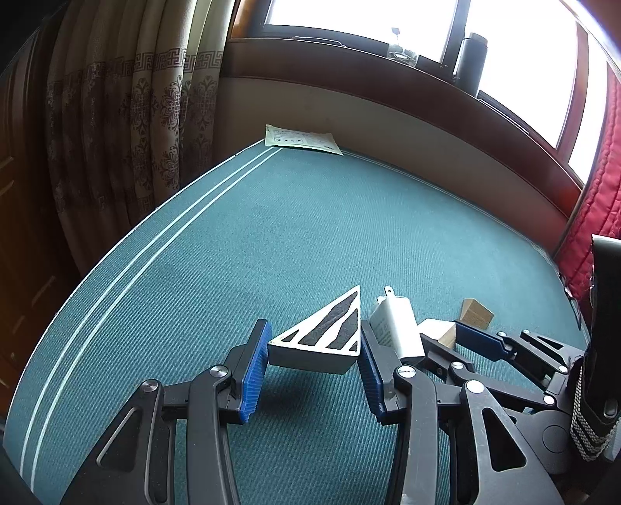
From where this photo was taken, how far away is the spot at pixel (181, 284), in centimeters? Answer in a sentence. From the lens, the spot at pixel (181, 284) is about 15.0 centimetres away.
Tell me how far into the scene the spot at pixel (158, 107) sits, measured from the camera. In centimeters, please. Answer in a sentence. The distance between the lens and the spot at pixel (158, 107) is 37.7 centimetres.
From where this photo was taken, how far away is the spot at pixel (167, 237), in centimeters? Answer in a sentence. The spot at pixel (167, 237) is at a depth of 17.8 centimetres.
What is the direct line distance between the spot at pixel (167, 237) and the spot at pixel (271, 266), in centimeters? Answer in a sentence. The distance from the spot at pixel (167, 237) to the spot at pixel (271, 266) is 9.6 centimetres.
